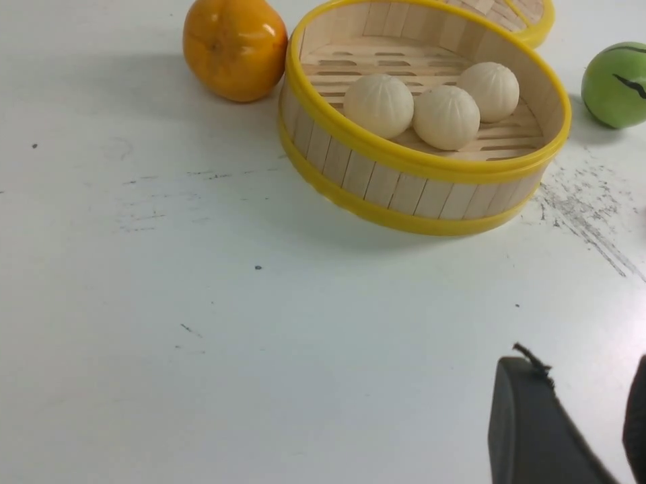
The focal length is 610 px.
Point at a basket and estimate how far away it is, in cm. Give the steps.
Location: (413, 165)
Opposite edges: (285, 76), (554, 156)
Apparent size = √((554 − 285)² + (156 − 76)²) = 281 px
Real size ≈ 19.6 cm
Depth = focal length × real size / apparent size = 610 × 19.6 / 281 = 42.5 cm
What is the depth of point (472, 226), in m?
0.447
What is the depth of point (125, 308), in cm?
34.8
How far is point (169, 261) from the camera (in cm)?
37.6
